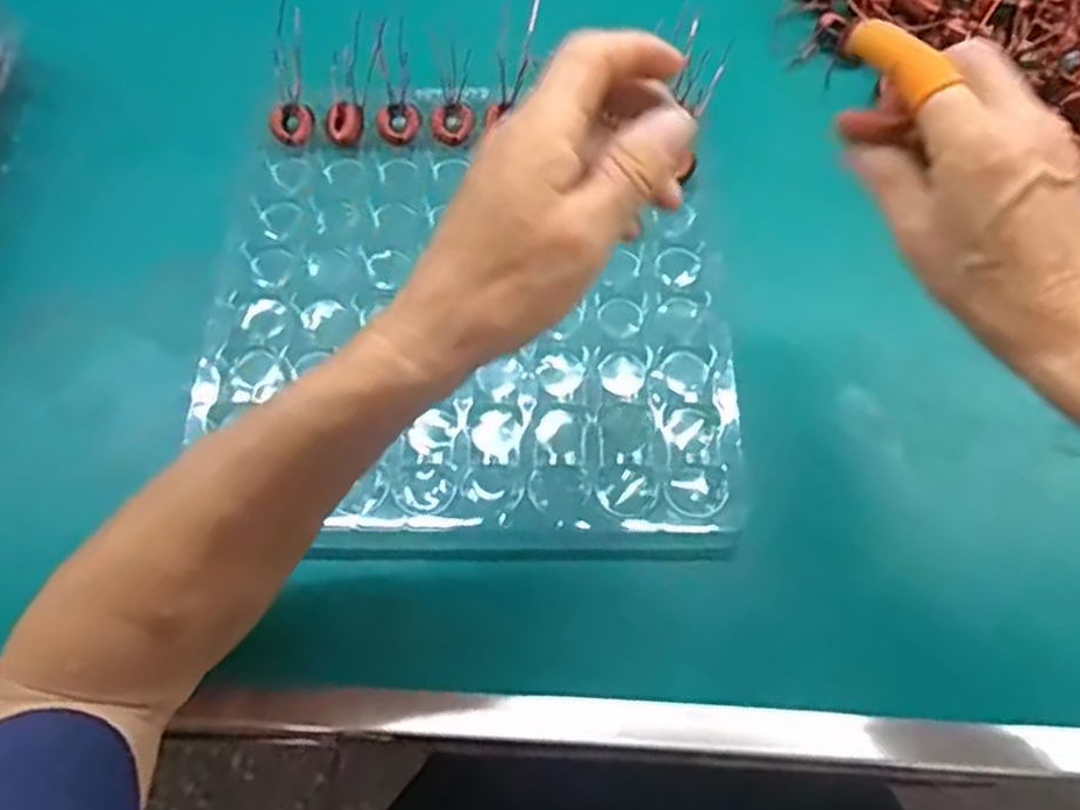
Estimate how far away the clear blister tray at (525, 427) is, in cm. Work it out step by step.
Endpoints: (188, 403), (740, 406)
Physical size ≈ 31.5 cm
Apparent size = √((740 - 188)² + (406 - 403)²) = 552 px
Focal length ≈ 850 px
Depth = focal length × physical size / apparent size = 850 × 31.5 / 552 = 48.5 cm
